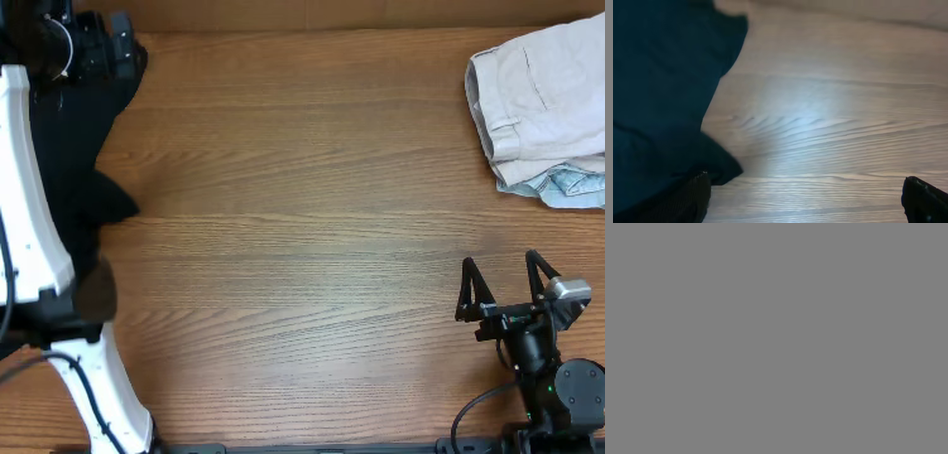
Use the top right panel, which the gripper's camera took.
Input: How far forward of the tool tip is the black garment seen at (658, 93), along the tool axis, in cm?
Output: approximately 26.6 cm
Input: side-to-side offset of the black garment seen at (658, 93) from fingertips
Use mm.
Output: left by 269 mm
